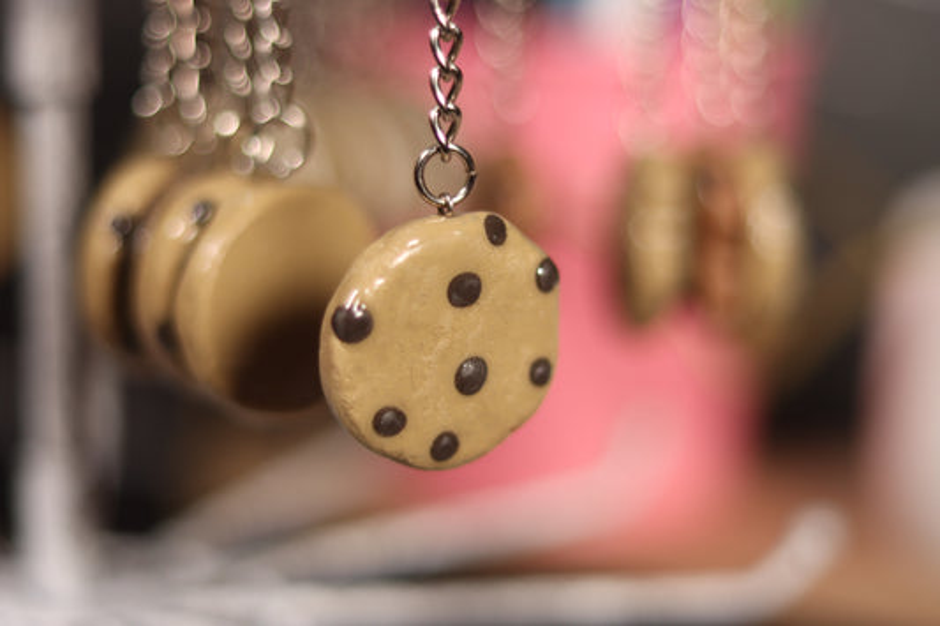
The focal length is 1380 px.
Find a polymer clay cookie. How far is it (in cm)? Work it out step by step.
Pixel: (441, 339)
Edge pixels: (369, 447), (514, 228)
Span in pixels = sqrt((514 - 369)**2 + (447 - 228)**2) = 263 px
True span ~ 2.7 cm
Depth = focal length * true span / span in pixels = 1380 * 2.7 / 263 = 14.2 cm
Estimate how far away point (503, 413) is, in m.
0.147
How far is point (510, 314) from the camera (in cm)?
14.4
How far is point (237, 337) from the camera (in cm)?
15.6
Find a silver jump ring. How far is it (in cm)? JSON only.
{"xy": [445, 198], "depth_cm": 14.5}
